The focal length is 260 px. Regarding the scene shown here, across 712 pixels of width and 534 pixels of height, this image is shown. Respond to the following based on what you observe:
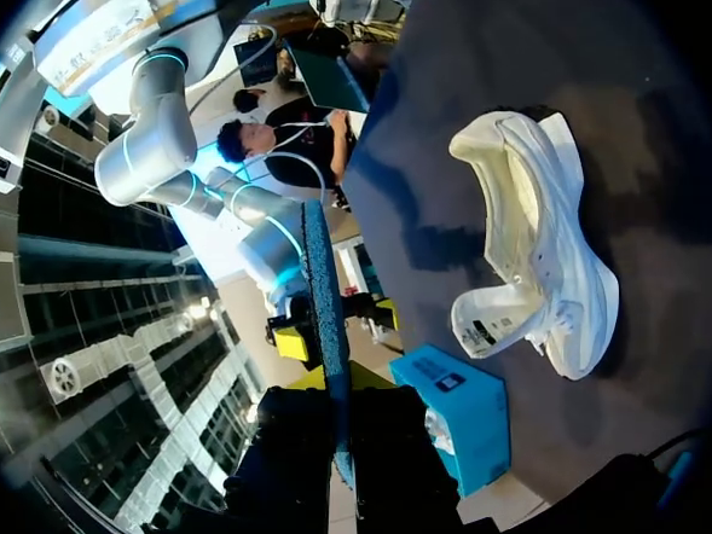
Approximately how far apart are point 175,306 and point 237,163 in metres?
5.396

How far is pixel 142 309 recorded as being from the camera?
3693 millimetres

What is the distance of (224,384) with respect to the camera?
5229 millimetres

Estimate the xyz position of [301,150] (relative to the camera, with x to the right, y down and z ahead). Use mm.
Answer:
(-275, -602, 1200)

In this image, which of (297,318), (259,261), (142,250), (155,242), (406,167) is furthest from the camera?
(155,242)

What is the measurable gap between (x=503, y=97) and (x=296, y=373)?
2.735 metres

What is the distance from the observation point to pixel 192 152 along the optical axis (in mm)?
314

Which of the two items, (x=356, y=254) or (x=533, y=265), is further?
(x=356, y=254)

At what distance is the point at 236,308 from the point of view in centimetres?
223.2

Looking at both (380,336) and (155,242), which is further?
(155,242)

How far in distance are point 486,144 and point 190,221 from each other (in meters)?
1.916

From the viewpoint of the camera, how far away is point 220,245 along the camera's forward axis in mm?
1788

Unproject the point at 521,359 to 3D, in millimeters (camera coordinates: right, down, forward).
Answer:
(276, 153, 340)

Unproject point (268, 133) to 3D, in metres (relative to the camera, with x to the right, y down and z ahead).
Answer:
(-0.421, -0.658, 1.082)

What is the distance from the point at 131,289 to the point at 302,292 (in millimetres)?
5334

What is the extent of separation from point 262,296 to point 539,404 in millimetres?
2302

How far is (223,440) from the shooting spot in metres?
4.178

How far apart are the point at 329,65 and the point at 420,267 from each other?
87.9 cm

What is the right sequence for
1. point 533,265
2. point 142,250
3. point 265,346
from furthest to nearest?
point 142,250, point 265,346, point 533,265

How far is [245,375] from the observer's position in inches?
236.76

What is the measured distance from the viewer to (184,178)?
0.448 meters

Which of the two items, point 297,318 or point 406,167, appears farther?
point 406,167

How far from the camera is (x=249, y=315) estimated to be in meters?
2.275
